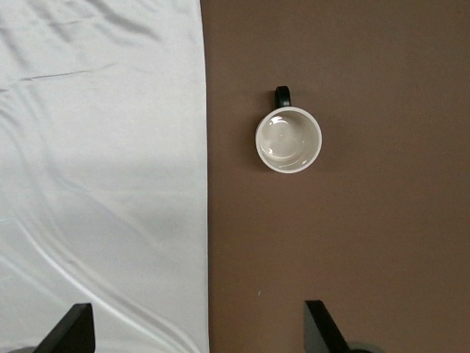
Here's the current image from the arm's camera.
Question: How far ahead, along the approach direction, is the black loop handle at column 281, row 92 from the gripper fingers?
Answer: 39.2 centimetres

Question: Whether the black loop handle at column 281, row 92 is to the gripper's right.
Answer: Yes

